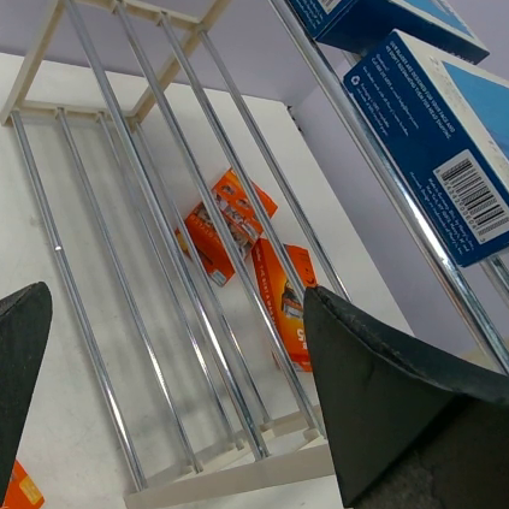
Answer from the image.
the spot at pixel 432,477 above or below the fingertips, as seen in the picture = below
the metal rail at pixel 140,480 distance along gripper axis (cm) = 1.6
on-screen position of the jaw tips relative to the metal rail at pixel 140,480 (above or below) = above
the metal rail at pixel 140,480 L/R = left
